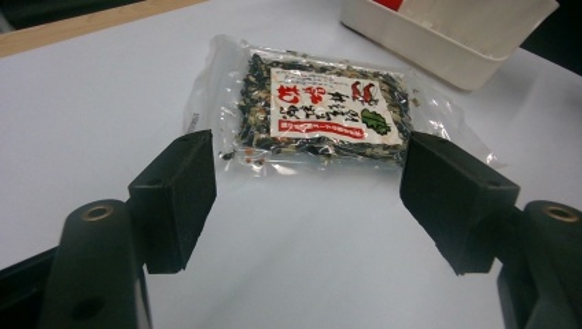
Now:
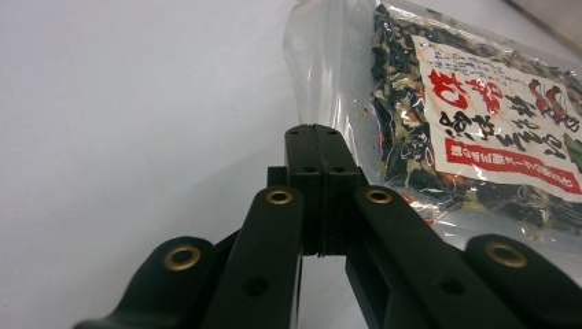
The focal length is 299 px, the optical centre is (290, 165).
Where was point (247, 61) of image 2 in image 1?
[168, 97]
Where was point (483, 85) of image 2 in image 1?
[314, 89]
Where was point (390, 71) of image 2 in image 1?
[251, 90]
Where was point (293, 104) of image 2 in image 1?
[194, 116]
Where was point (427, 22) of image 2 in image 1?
[285, 58]
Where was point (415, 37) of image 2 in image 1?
[273, 69]
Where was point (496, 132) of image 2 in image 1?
[315, 113]
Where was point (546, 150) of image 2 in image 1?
[346, 118]
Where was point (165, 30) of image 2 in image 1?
[118, 88]
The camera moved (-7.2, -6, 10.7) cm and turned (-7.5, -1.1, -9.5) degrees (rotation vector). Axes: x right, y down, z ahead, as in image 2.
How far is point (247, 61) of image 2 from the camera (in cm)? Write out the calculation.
Same point in image 1: (168, 97)
Lens distortion: small
Without the rotation = (168, 97) rotated by (7.5, 1.1, 9.5) degrees = (186, 35)
Shift in x = 186 - 247 = -61 px
Pixels from centre = 186 - 290 = -104 px
Depth = (focal length * move right - pixels from centre * move ahead) / shift = (299 * (-7.2) - (-104) * 10.7) / (-61) = (-2152.8 - (-1112.8)) / (-61) = -1040 / (-61) = 17.0 cm
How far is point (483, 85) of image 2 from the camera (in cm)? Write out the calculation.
Same point in image 1: (314, 89)
Lens distortion: small
Without the rotation = (314, 89) rotated by (7.5, 1.1, 9.5) degrees = (337, 51)
Shift in x = 337 - 483 = -146 px
Pixels from centre = 337 - 290 = 47 px
Depth = (focal length * move right - pixels from centre * move ahead) / shift = (299 * (-7.2) - 47 * 10.7) / (-146) = (-2152.8 - 502.9) / (-146) = -2655.7 / (-146) = 18.2 cm
